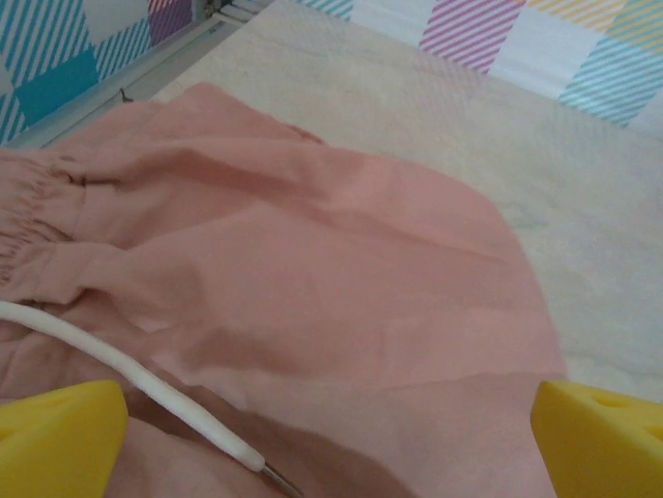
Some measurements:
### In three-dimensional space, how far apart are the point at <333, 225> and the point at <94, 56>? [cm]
30

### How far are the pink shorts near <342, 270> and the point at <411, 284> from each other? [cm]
4

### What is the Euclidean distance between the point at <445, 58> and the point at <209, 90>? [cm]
34

